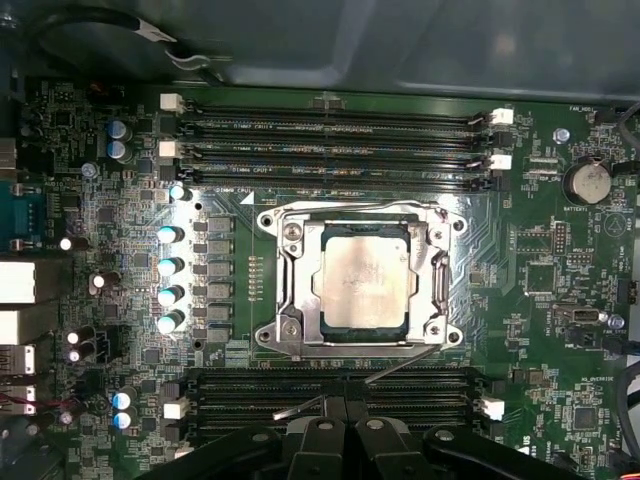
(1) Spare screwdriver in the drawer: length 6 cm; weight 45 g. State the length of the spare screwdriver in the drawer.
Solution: 6 cm
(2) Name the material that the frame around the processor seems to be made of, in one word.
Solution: Metal
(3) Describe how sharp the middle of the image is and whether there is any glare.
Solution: Fairly sharp, with some glare
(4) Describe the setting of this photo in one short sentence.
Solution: It shows the inside of an open computer case.
(5) Tell me the distance from the camera to the cpu at 359,281. (in millimetres) Roughly is fine.
Solution: 188 mm
(6) Work out how far the point at 161,365 is from the camera's viewpoint. (in millimetres) Roughly is fine.
Solution: 191 mm
(7) Report the point-to-point distance between the motherboard at 121,150 and the cpu at 359,281. (in millimetres) Roughly is fine.
Solution: 124 mm
